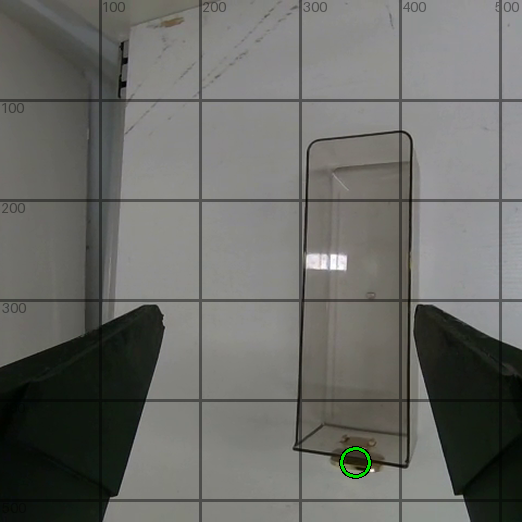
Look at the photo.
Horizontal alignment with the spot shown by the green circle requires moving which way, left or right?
right
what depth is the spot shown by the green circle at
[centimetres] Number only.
29.9
